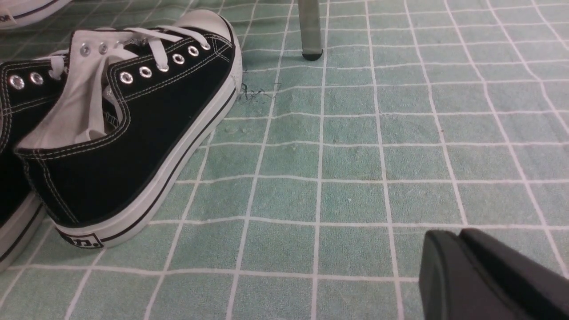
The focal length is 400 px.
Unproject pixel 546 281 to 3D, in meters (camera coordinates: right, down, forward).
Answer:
(0.053, 0.024, 0.084)

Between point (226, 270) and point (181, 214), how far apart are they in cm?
6.0

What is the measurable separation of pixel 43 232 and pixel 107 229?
0.225 feet

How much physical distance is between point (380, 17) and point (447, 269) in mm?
446

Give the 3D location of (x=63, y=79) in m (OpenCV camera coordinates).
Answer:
(-0.175, -0.067, 0.310)

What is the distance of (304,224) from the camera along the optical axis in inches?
10.63

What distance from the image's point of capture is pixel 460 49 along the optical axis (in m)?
0.413

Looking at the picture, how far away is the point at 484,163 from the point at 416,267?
0.107 m

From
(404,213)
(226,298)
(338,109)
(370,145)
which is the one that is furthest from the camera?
(338,109)

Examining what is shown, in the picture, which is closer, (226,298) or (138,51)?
(226,298)

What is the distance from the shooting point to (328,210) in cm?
27.7

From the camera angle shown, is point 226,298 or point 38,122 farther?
point 38,122

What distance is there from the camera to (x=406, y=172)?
0.975 feet

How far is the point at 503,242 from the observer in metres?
0.244

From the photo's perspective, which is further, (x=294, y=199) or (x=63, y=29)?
(x=63, y=29)

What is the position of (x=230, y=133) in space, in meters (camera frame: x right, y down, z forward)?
(-0.054, -0.029, 0.350)

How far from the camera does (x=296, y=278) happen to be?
0.793ft

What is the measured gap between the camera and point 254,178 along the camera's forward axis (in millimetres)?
306

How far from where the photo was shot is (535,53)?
0.395 metres

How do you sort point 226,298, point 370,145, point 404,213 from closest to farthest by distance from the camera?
1. point 226,298
2. point 404,213
3. point 370,145

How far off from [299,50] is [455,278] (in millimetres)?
387

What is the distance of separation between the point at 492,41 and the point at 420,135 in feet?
0.577

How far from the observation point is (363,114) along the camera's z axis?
35.1 centimetres
